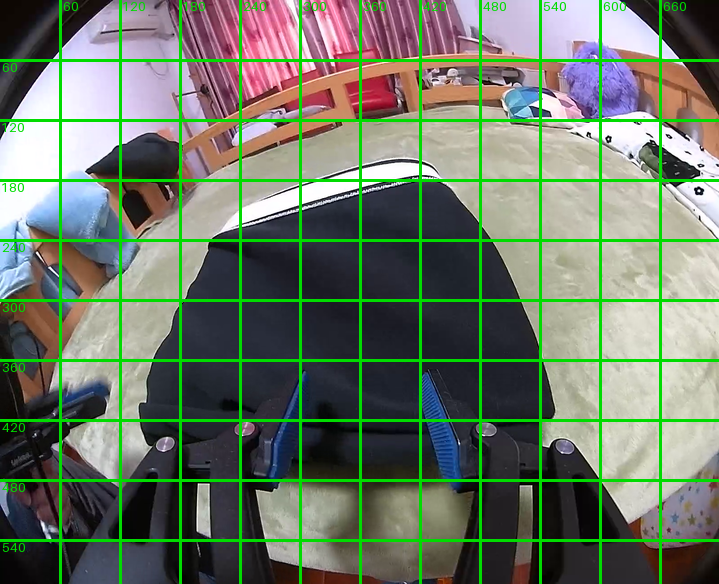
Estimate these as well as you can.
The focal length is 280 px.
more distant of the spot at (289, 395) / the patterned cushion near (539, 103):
The patterned cushion near (539, 103)
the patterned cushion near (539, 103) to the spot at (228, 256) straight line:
39 inches
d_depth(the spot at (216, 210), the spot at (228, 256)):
17 inches
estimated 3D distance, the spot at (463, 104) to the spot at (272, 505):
51 inches
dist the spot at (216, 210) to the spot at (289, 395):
31 inches
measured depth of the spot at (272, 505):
6 inches
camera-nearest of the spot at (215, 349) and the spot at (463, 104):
The spot at (215, 349)
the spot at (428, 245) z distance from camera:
8 inches
